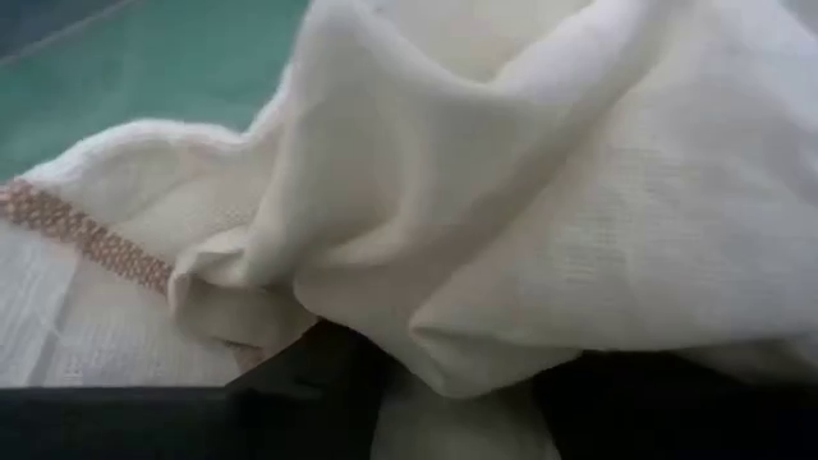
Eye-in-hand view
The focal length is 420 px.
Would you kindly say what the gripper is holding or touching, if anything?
It appears to be touching the pale cloth
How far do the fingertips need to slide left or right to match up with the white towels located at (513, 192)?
right: 0.2 inches
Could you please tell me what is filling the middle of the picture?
A crumpled cream-white cloth
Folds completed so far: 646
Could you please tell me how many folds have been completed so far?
So far, 646 folds have been completed.
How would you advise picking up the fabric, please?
Pinch a raised fold gently
